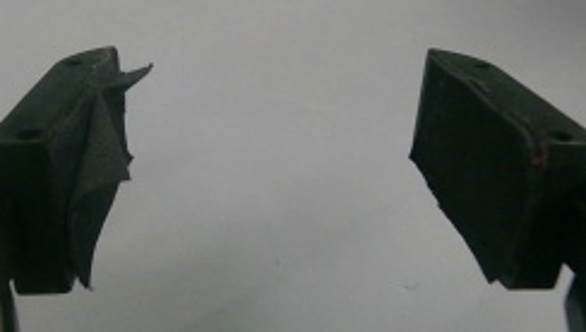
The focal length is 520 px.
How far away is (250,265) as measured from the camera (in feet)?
0.480

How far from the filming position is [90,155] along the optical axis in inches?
3.44

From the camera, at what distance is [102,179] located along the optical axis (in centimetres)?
9.1

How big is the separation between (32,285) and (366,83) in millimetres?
146

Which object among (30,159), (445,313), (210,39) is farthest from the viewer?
(210,39)

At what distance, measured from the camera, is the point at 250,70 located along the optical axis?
19.2 cm

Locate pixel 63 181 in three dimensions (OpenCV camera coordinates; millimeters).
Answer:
(-35, 2, 78)

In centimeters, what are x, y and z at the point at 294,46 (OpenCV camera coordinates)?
(0.0, -4.7, 20.4)

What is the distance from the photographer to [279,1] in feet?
0.724

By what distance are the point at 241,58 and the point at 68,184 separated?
4.86 inches

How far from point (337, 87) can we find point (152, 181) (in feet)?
0.258

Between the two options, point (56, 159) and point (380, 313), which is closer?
point (56, 159)

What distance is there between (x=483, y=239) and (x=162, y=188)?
0.095m

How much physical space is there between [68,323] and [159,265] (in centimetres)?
2.6

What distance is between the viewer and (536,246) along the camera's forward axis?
3.35 inches

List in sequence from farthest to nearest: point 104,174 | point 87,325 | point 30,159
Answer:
point 87,325
point 104,174
point 30,159

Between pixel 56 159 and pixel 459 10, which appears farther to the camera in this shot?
pixel 459 10

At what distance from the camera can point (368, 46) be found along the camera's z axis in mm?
213

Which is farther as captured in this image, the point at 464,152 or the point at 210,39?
the point at 210,39

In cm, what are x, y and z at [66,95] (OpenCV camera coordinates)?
(-3.8, -1.2, 8.4)

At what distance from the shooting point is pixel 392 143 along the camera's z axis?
18.3 centimetres

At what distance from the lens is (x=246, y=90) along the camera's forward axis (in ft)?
0.608

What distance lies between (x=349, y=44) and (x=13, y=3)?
13.5 centimetres
